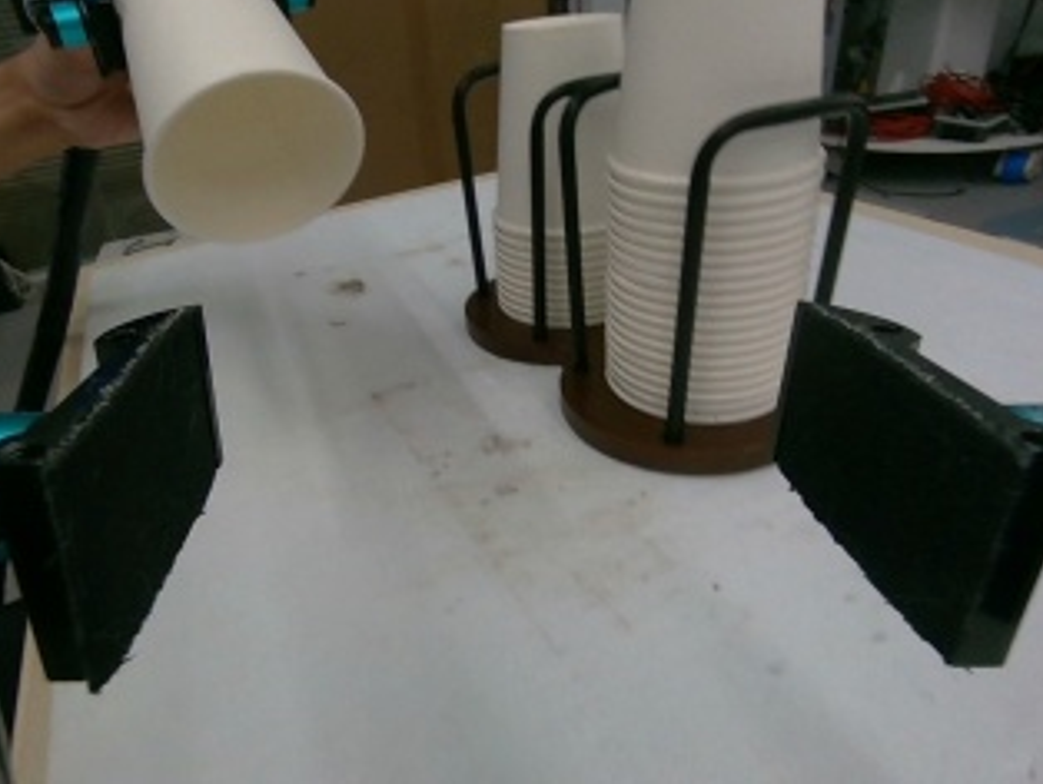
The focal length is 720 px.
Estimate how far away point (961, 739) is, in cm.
17.4
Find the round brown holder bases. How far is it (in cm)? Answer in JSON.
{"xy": [642, 426], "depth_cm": 28.3}
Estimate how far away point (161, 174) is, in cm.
20.6
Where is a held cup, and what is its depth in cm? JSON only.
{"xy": [230, 101], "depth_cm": 19.7}
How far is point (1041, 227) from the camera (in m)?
1.81
